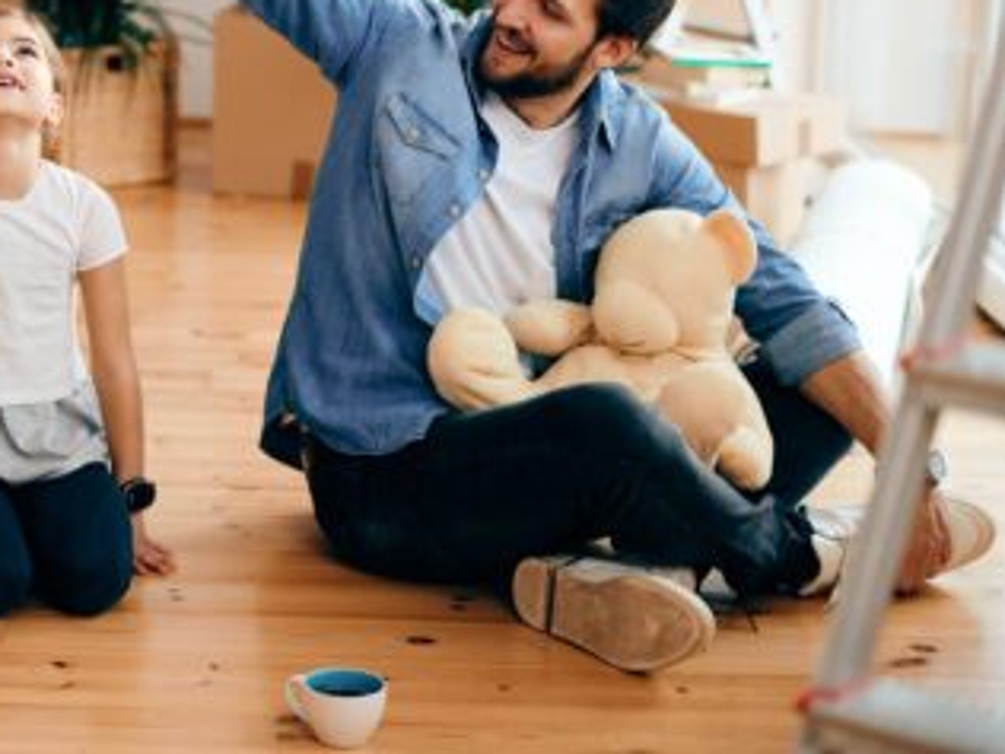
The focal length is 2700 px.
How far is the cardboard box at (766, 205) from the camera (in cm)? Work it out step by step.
Endpoints: (714, 170), (823, 170)
True span: about 19.7 cm
Span in pixels = 823 - 714 = 109 px
Distance = focal length * true span / span in pixels = 2700 * 19.7 / 109 = 488.0 cm
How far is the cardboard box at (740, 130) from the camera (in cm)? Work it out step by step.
Endpoints: (667, 113), (843, 111)
True span: about 31.3 cm
Span in pixels = sqrt((843 - 667)^2 + (113 - 111)^2) = 176 px
Distance = focal length * true span / span in pixels = 2700 * 31.3 / 176 = 480.2 cm
